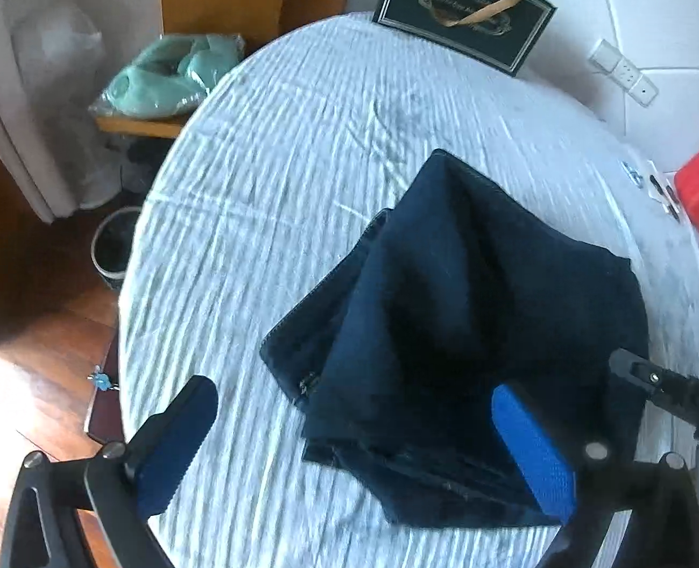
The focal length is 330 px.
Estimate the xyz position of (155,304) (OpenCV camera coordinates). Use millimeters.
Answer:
(-124, 13, 186)

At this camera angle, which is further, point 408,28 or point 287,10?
point 287,10

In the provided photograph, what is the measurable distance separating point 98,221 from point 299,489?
1283 mm

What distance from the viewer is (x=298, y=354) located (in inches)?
7.22

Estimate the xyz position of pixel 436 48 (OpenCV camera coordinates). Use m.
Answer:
(0.145, -0.396, 0.441)

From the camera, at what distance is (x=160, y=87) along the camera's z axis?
43.8 cm

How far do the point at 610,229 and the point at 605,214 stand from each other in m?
0.02

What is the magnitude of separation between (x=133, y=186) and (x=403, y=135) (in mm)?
1116

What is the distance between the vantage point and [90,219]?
38.24 inches

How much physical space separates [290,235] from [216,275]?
0.192 ft

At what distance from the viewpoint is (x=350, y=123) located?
29.6 cm

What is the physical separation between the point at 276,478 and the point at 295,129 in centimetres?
27.6

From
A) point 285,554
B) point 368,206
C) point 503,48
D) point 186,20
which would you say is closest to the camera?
point 285,554

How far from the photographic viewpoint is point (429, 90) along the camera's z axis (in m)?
0.36

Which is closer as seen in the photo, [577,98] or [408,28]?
[408,28]

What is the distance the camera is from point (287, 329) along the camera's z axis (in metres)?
0.19

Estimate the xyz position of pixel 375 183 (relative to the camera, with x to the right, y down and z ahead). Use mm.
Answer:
(22, -83, 267)

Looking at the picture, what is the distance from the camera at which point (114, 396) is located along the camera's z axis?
0.31 metres

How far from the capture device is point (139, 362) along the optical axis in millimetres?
169

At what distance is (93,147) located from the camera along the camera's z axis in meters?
0.83

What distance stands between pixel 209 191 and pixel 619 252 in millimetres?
467

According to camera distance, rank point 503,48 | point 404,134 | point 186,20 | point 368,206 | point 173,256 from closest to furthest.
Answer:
point 173,256
point 368,206
point 404,134
point 503,48
point 186,20

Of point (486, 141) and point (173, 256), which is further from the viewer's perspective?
point (486, 141)
